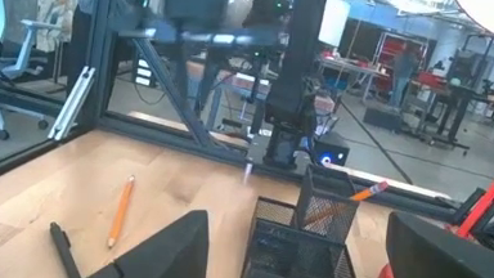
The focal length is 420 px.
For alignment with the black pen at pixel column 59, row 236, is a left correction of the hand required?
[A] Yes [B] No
A
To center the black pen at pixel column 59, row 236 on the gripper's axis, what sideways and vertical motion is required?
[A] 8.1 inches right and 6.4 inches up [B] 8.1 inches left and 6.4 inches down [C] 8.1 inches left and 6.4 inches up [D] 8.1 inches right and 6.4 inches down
B
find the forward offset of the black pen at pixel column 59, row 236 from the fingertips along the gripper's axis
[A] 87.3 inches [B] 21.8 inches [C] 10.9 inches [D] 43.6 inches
C
